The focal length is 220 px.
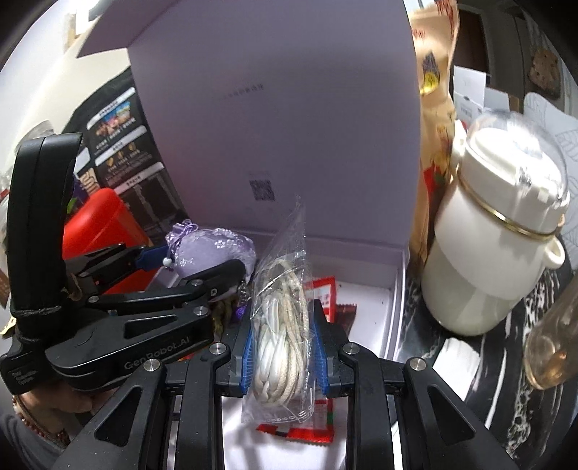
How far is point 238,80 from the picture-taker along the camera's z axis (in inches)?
4.33

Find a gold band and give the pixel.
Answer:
(504, 223)

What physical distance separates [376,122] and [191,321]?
0.136 meters

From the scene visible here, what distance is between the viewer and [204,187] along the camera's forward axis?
7.54 inches

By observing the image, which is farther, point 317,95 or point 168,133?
point 168,133

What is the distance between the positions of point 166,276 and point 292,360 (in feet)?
0.605

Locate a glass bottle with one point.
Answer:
(552, 346)

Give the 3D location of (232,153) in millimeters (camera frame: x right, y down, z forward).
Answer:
(-39, -70, 154)

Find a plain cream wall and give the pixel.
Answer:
(54,61)

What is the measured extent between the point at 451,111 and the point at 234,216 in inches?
7.64

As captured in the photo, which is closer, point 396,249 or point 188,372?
point 188,372

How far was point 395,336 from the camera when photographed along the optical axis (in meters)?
0.117

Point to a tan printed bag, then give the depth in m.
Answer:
(433, 119), 0.090 m

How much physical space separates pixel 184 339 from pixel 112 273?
0.089m

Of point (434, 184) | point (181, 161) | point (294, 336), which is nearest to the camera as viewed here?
point (294, 336)

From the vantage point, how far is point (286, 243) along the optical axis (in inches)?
5.26

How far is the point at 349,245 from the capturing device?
6.65 inches

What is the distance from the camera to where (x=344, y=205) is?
0.482 ft

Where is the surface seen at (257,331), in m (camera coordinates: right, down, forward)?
(-0.012, 0.037, 0.092)

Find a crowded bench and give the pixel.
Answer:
[480,365]

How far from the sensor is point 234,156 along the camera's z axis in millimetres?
155

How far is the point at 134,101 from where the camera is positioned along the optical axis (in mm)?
163
